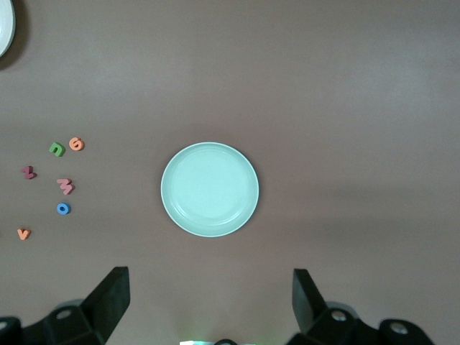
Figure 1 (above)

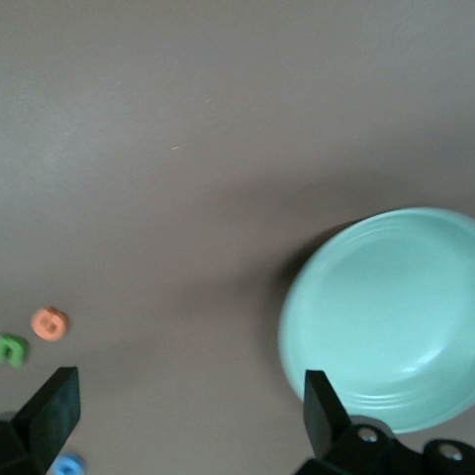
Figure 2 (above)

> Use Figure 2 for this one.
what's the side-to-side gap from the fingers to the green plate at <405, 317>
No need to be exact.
right by 17 centimetres
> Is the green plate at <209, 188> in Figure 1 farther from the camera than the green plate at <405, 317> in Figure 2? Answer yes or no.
yes
